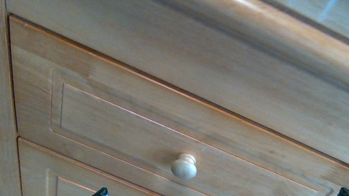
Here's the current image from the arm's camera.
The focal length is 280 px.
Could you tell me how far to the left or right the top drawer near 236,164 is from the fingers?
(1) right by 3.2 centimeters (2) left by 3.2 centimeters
(1)
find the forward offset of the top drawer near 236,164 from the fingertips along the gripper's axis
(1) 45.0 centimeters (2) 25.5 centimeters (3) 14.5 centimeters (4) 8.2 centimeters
(3)
